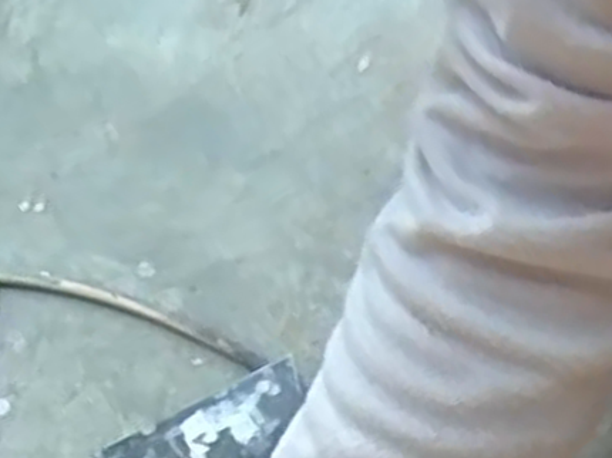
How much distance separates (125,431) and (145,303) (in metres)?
0.07

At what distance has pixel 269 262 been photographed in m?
0.61

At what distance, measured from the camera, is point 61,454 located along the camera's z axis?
1.924 feet

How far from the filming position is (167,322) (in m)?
0.60

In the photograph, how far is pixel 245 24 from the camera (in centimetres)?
65.6

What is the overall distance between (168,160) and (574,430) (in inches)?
14.43

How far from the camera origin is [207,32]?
0.66 metres

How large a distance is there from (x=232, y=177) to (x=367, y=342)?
0.988 ft

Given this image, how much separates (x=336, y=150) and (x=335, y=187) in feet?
0.07

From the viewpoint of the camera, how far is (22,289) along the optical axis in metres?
0.62

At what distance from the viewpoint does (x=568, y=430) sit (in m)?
0.33

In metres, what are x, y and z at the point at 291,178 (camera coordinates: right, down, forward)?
(-0.008, -0.029, 0.619)

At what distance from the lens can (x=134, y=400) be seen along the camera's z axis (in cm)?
59.1

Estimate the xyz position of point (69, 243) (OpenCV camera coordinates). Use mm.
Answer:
(-130, 8, 617)

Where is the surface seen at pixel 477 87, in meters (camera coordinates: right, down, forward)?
(0.048, -0.040, 0.298)

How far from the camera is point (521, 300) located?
12.31 inches
